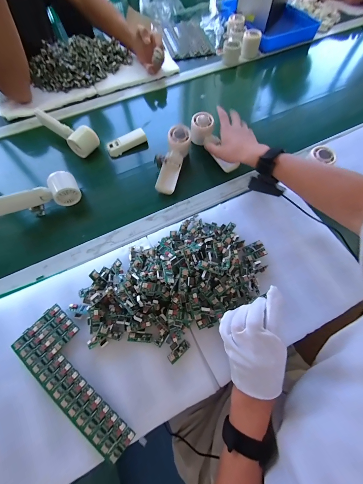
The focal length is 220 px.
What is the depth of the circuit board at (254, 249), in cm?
39.2
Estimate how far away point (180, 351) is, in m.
0.331
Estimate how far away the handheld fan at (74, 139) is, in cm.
53.4
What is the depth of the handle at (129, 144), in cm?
55.8
